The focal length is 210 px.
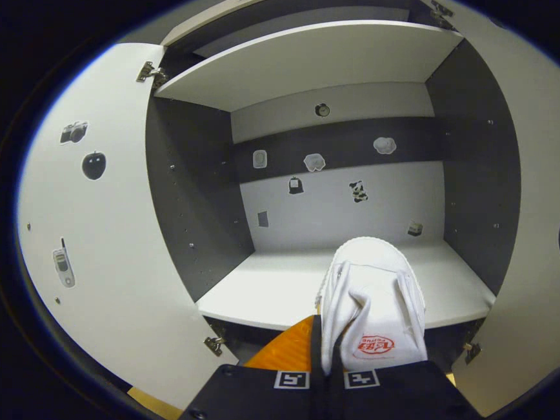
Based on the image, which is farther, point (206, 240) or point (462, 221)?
point (206, 240)

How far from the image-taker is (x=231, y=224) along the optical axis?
485 mm

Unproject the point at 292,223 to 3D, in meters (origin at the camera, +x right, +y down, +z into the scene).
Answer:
(0.031, 0.038, 0.508)

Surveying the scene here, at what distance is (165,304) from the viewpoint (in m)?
0.250

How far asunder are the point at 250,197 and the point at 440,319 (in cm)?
49.6

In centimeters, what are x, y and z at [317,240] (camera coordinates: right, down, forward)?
(9.0, 8.5, 49.5)

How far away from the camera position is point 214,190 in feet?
1.441

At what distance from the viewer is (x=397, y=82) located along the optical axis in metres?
0.327

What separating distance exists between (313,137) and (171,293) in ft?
1.462

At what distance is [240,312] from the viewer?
287mm

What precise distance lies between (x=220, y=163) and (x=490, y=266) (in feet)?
1.850

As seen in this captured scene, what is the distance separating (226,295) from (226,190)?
26.6cm

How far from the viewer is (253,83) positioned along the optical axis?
13.51 inches

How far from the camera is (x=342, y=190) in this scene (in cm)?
44.2

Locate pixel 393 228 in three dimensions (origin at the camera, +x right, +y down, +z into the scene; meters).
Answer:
(0.258, 0.047, 0.418)

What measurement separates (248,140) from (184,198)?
239 millimetres

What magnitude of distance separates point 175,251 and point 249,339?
12.21 inches

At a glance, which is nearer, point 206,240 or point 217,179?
point 206,240

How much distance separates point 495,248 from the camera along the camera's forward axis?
152 mm

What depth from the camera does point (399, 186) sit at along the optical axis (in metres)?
0.390
